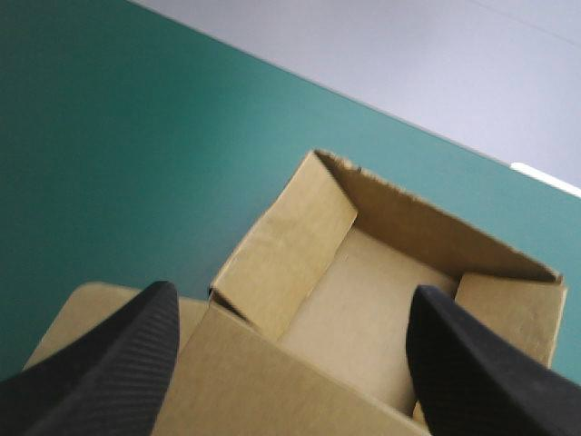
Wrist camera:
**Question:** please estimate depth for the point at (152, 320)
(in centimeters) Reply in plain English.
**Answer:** The z-distance from the camera to the point at (152, 320) is 10.0 centimeters.

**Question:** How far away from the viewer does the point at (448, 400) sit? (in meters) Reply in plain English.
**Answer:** Relative to the camera, the point at (448, 400) sits at a depth of 0.097 meters.

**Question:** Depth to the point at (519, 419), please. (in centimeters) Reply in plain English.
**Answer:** The z-distance from the camera to the point at (519, 419) is 6.8 centimeters.

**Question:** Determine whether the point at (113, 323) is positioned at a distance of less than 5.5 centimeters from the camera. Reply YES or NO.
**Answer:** NO

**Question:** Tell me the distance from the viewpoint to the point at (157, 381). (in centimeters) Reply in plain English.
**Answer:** Measured from the camera, the point at (157, 381) is 10.6 centimeters away.

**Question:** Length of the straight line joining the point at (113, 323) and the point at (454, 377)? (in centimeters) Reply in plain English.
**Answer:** The Euclidean distance from the point at (113, 323) to the point at (454, 377) measures 7.1 centimeters.

